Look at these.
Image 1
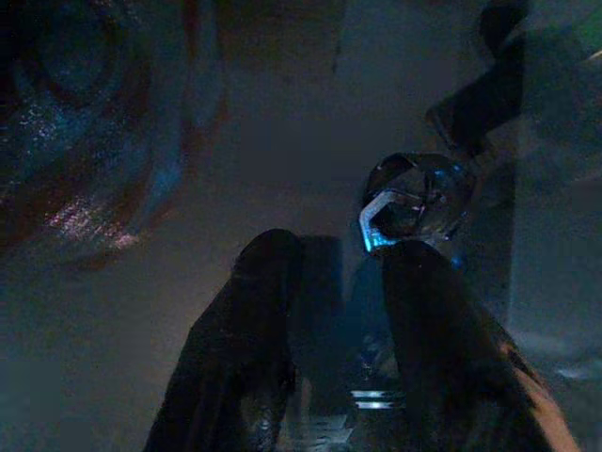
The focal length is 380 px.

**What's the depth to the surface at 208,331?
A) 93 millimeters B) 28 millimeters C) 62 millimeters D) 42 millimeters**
C

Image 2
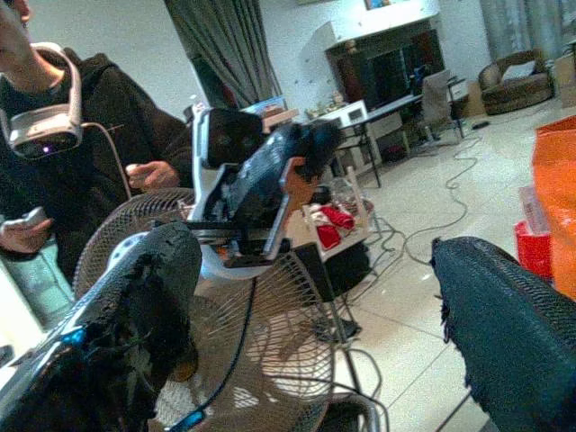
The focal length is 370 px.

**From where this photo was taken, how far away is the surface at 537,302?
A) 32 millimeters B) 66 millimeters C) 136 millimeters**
B

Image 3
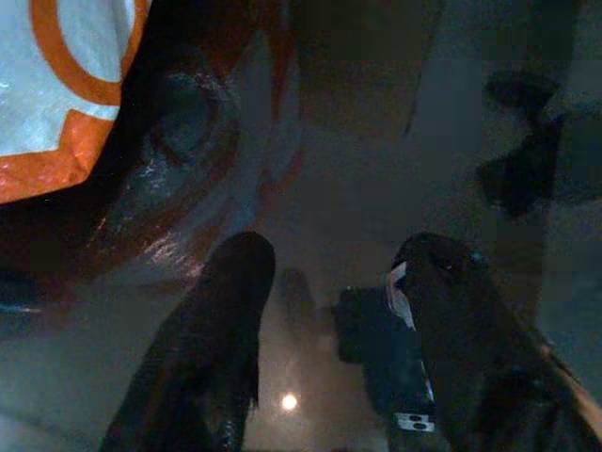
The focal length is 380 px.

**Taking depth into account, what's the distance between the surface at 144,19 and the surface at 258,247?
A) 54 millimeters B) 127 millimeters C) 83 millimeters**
B

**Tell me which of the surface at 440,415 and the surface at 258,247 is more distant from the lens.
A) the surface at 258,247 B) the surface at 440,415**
A

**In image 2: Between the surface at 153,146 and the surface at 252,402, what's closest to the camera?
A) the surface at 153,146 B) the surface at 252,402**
B

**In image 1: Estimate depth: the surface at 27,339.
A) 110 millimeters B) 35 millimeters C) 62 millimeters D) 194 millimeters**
A

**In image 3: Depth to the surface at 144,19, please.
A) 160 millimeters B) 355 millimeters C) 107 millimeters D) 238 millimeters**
A

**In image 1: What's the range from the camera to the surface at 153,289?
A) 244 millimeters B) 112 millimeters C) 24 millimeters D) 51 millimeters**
B

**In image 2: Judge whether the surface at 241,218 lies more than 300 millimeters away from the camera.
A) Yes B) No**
B

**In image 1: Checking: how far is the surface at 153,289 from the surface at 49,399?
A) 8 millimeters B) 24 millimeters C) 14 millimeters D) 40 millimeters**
D

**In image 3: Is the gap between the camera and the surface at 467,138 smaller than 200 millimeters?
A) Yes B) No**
A

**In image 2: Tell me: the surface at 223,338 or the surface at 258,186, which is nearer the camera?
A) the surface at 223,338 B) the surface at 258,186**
B

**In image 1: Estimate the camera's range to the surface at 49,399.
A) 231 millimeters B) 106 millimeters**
B

